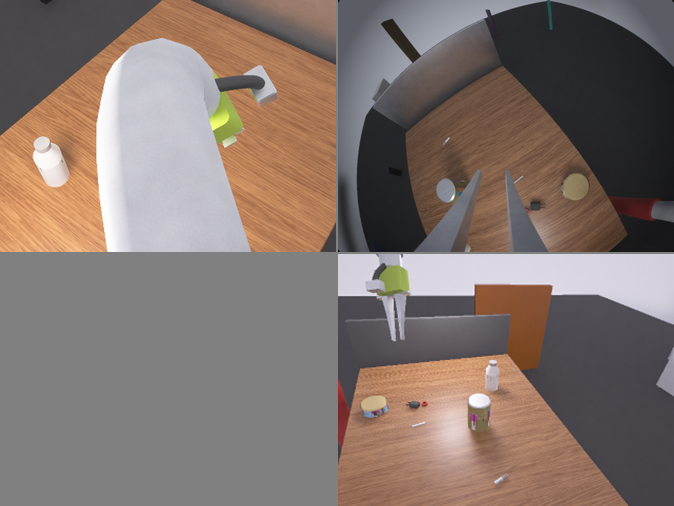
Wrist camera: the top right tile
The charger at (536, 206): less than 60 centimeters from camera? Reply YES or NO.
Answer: YES.
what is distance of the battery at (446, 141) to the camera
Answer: 50.7 centimeters.
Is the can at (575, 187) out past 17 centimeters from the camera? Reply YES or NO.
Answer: YES.
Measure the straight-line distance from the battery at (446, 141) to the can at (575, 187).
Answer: 50.5 centimeters.
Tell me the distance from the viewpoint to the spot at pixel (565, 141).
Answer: 40.0 centimeters.
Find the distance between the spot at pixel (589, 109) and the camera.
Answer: 114.5 centimeters.
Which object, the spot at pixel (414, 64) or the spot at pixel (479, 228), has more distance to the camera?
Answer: The spot at pixel (414, 64).
